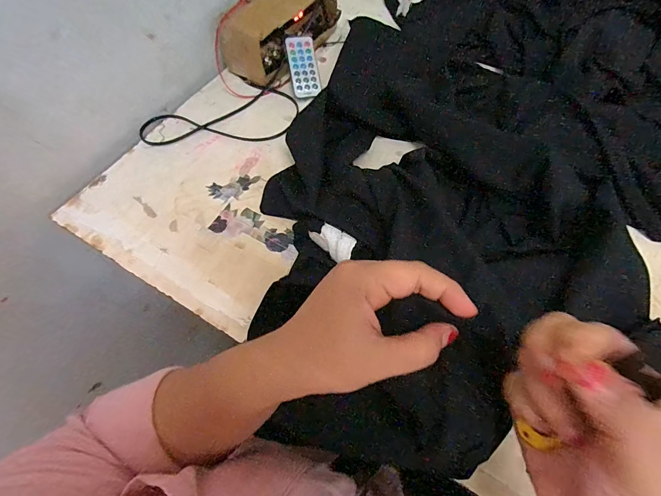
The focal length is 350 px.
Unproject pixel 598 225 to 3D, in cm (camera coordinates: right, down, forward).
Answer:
(25.2, -2.2, 31.4)

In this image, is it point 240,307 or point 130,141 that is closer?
point 240,307

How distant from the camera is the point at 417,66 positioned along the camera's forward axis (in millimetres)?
498

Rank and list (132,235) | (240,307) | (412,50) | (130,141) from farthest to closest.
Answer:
(412,50) → (130,141) → (132,235) → (240,307)

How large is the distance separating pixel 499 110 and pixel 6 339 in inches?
26.70

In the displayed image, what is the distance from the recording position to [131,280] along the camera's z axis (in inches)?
23.60

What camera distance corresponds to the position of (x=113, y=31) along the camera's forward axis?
396mm

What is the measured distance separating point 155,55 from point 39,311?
0.364 m

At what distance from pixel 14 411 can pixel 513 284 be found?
2.177ft

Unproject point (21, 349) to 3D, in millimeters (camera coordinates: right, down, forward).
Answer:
(-404, 131, 488)

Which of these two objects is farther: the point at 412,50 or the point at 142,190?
the point at 412,50

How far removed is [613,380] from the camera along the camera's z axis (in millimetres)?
138

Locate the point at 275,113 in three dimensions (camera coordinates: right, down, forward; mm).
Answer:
(-74, -185, 481)

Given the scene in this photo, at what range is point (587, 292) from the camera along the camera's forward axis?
30.2cm

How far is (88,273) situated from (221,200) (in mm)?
252

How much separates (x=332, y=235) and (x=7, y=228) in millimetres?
359

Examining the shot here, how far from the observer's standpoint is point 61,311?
0.515 metres

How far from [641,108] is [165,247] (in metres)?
0.591

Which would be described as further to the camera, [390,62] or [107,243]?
[390,62]

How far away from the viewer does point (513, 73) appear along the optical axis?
0.466 meters

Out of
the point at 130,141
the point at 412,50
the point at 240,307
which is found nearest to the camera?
the point at 240,307

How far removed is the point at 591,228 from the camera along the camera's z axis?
12.38 inches

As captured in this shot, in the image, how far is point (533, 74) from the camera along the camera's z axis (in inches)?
17.94
